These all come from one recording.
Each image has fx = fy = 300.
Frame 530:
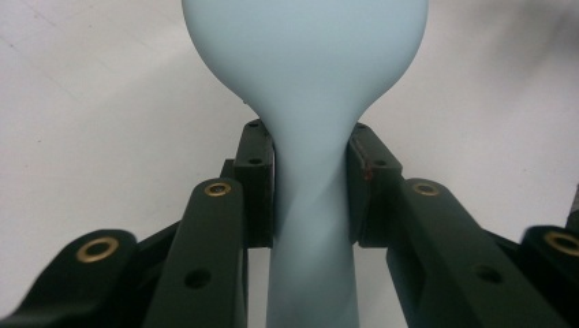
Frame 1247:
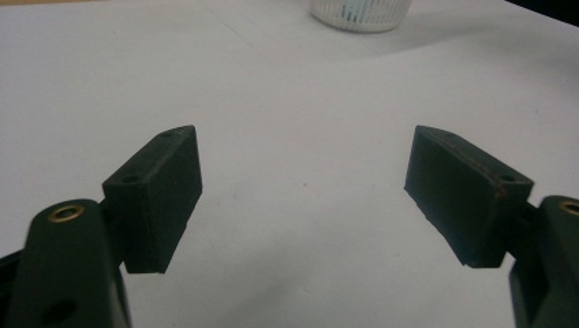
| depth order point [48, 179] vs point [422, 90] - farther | point [422, 90] |
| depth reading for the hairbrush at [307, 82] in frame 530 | 7.7cm |
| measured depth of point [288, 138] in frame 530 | 8.5cm |
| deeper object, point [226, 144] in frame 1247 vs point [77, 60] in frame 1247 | point [77, 60] in frame 1247 |
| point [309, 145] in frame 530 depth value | 8.5cm |
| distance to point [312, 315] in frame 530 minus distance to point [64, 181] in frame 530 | -7.8cm |
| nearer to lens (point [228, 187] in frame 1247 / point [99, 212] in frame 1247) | point [99, 212] in frame 1247 |
